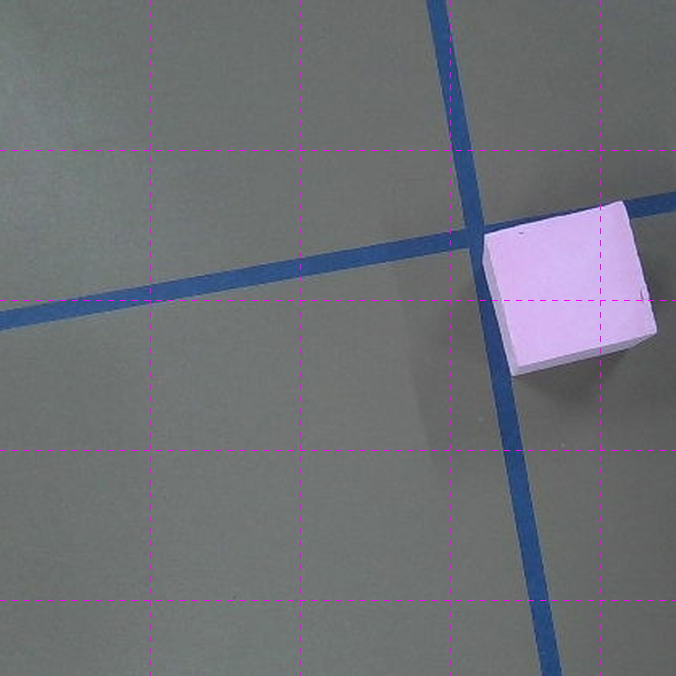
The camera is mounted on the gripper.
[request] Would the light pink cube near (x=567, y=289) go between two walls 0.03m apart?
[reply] No.
